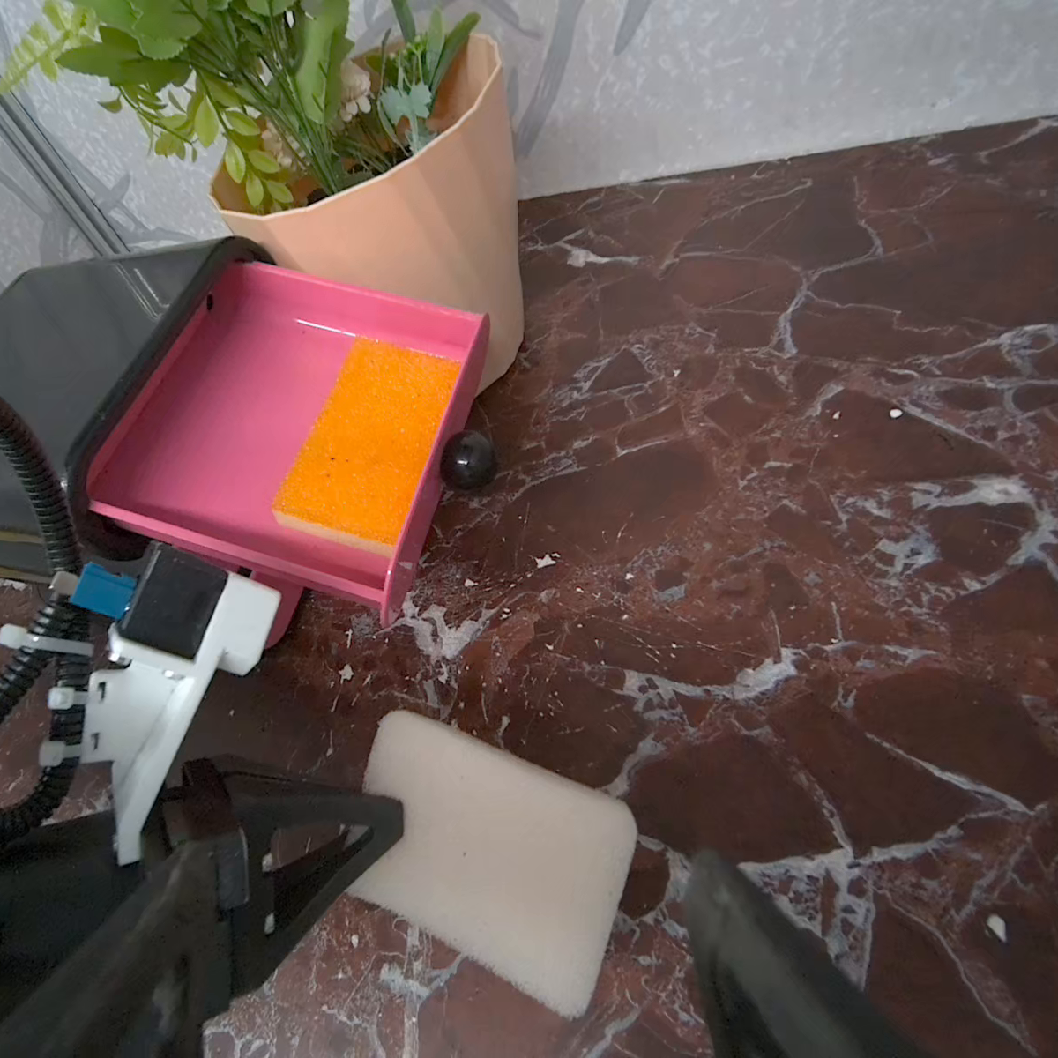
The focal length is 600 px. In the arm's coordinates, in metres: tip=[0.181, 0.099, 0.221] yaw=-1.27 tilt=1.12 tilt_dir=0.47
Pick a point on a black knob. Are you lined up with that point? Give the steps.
Black knob: pixel (470, 453)
Going straight down, the gripper lands at: (589, 947)
Offset right in the image ≈ -0.024 m
Offset up in the image ≈ 0.188 m
Image right, in the arm's axes = (cos(yaw), sin(yaw)) = (cos(-1.27), sin(-1.27)) = (0.296, -0.955)
Image up, in the arm's axes = (-sin(yaw), cos(yaw)) = (0.955, 0.296)
Move = offset right × image right + offset up × image up = -0.024 × (0.296, -0.955) + 0.188 × (0.955, 0.296) = (0.172, 0.079) m
New position = tip + move = (0.181, 0.099) + (0.172, 0.079) = (0.353, 0.178) m
Distance to move = √(0.172² + 0.079²) = 0.189 m
Lined up (within 0.02 m)? 0.189 ≥ 0.02, so no
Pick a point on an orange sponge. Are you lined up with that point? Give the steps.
Orange sponge: pixel (352, 482)
Going straight down, the gripper lands at: (589, 947)
Offset right in the image ≈ -0.084 m
Offset up in the image ≈ 0.179 m
Image right, in the arm's axes = (cos(yaw), sin(yaw)) = (cos(-1.27), sin(-1.27)) = (0.296, -0.955)
Image up, in the arm's axes = (-sin(yaw), cos(yaw)) = (0.955, 0.296)
Move = offset right × image right + offset up × image up = -0.084 × (0.296, -0.955) + 0.179 × (0.955, 0.296) = (0.146, 0.133) m
New position = tip + move = (0.181, 0.099) + (0.146, 0.133) = (0.327, 0.232) m
Distance to move = √(0.146² + 0.133²) = 0.197 m
Lined up (within 0.02 m)? 0.197 ≥ 0.02, so no
